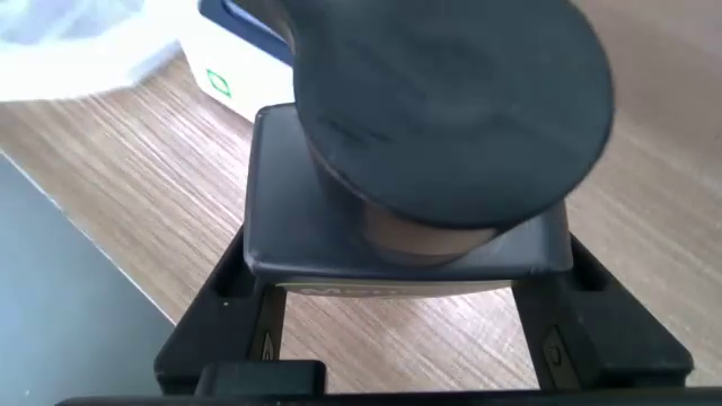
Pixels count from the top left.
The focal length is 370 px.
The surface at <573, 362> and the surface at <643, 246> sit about 0.170 m from each other.
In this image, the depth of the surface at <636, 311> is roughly 0.076 m.
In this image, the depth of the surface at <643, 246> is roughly 0.202 m.
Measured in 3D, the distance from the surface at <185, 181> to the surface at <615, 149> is 0.259 m.
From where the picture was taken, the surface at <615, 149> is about 0.226 m away.
